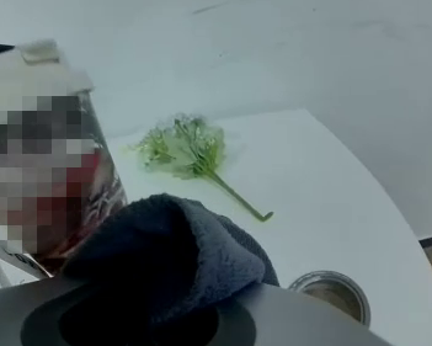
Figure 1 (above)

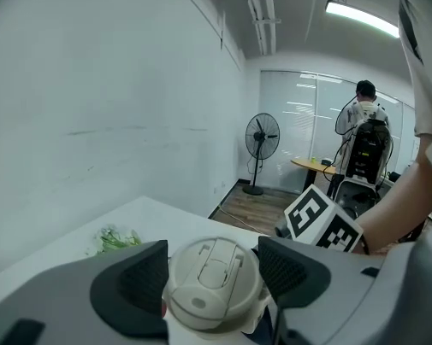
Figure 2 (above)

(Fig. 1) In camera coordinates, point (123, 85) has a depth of 54.2 cm.
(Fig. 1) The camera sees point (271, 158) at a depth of 33.4 cm.
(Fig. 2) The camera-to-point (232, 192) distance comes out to 228.8 cm.
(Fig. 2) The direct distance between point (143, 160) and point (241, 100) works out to 209.3 cm.
